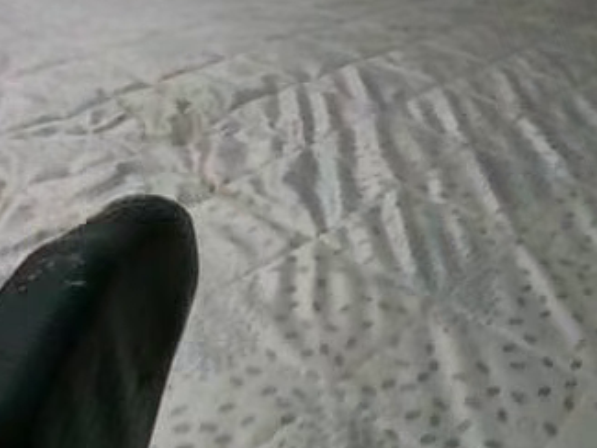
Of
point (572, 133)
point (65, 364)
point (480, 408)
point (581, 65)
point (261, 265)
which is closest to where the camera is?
point (65, 364)

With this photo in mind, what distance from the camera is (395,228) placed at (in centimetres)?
50.0

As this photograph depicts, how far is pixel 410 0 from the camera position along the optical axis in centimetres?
92.1

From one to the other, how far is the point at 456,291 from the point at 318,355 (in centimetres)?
9.8

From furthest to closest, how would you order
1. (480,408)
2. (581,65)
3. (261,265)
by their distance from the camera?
(581,65) → (261,265) → (480,408)

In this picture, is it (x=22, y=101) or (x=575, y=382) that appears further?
(x=22, y=101)

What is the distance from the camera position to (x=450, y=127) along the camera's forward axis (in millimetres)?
629

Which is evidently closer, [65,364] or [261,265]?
[65,364]

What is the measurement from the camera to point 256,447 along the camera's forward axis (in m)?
0.351

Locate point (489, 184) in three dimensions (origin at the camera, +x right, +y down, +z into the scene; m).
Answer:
(0.144, -0.029, 0.551)

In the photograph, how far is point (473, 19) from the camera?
2.870 ft

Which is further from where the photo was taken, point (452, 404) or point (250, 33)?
point (250, 33)

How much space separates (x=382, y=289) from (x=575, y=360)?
4.64 inches

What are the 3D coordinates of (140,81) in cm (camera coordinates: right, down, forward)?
(-14.3, -13.1, 70.0)

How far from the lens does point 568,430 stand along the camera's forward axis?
0.352 meters

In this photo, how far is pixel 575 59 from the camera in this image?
775 mm

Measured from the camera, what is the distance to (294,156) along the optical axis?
1.921 ft

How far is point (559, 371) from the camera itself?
385mm

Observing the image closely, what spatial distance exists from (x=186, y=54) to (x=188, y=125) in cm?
15.9

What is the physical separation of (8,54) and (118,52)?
0.103 meters

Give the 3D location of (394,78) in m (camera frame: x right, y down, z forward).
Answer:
(0.093, -0.142, 0.719)

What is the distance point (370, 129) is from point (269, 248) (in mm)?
189

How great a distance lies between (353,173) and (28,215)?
22.6 cm
